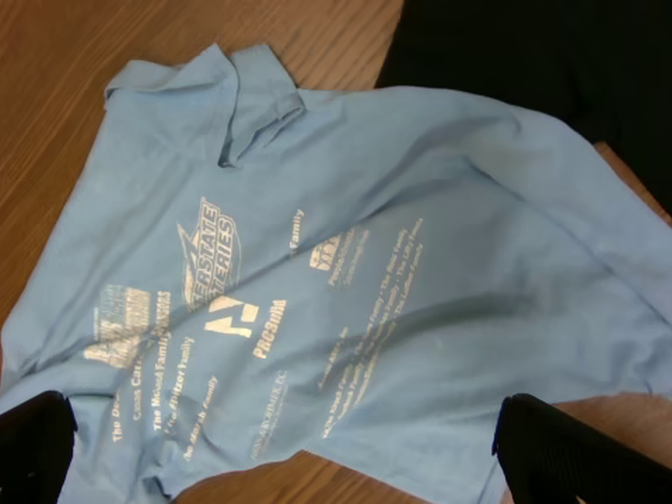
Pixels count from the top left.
Comparing distances from the fingertips to the black cloth at column 619, row 65 and to the blue cloth at column 342, row 263, the shorter one belongs to the blue cloth.
